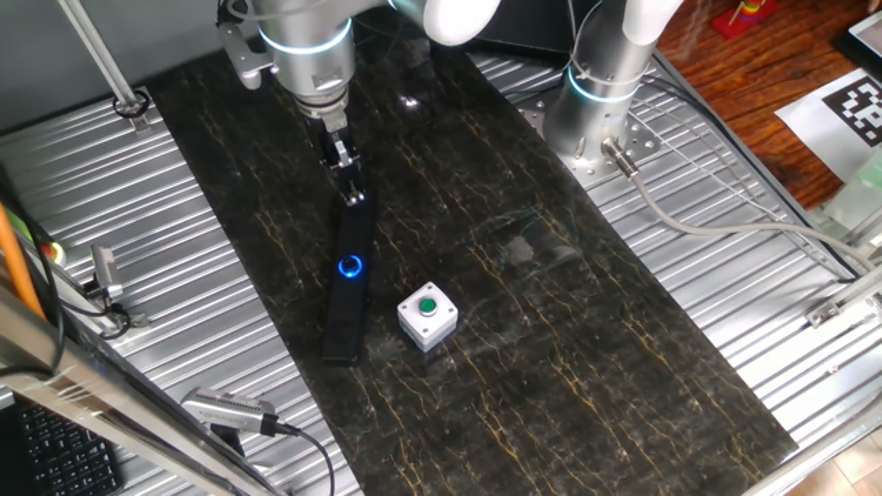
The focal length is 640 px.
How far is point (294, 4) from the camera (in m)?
0.630
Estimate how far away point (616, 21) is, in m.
0.939
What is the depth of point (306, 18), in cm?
64.7
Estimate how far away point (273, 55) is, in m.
0.710
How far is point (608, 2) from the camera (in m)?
0.927
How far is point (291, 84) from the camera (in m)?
0.737
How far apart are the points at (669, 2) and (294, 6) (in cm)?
55.9
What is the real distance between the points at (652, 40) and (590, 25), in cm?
9.8
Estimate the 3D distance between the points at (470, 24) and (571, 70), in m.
0.487
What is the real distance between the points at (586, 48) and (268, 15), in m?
0.560
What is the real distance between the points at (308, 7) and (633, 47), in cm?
54.9
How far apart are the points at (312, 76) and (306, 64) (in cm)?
2.0
